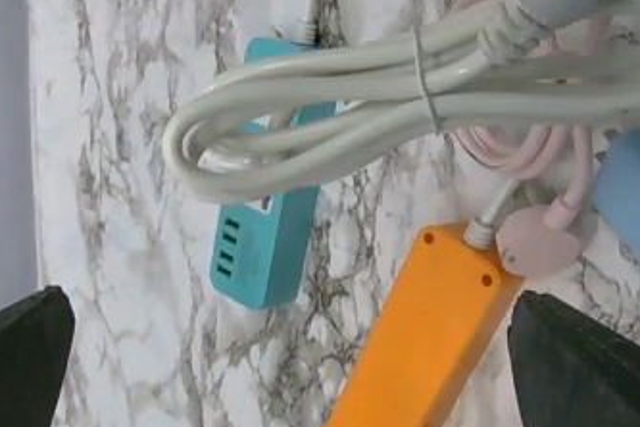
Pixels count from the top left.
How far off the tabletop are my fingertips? I'd estimate 0.237 m.
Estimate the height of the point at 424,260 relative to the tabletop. Its height is 0.030 m.
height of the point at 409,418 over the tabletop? It's 0.032 m up.
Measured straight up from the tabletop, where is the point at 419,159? It's 0.000 m up.
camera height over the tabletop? The camera is at 0.345 m.
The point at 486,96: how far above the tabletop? It's 0.135 m up.
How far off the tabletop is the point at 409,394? Its height is 0.032 m.
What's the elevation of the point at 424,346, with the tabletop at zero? It's 0.031 m up.
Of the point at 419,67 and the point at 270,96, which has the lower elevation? It's the point at 419,67.
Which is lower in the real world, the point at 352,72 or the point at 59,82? The point at 59,82 is lower.
